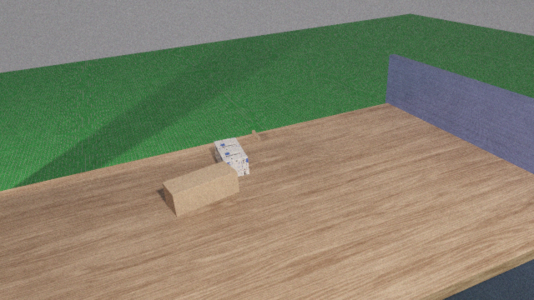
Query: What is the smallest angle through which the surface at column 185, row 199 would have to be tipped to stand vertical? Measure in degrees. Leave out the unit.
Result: 0
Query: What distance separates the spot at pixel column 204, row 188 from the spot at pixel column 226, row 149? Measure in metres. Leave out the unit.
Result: 0.169
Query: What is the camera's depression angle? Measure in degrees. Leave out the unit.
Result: 28
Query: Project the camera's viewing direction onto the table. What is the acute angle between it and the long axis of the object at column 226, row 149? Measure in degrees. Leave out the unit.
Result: 17
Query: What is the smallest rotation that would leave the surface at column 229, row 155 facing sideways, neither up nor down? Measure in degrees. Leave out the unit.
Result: 90
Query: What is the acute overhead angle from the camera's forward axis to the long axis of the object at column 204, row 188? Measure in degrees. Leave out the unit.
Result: 58
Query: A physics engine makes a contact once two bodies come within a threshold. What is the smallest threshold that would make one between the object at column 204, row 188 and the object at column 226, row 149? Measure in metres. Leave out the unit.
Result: 0.007
